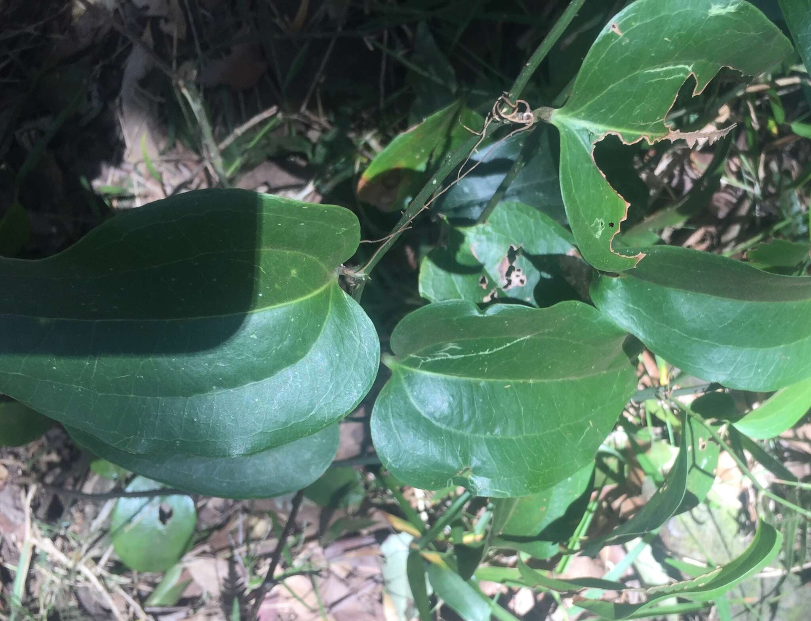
estimated depth of the vine stem at (277, 555) = 24.7 centimeters
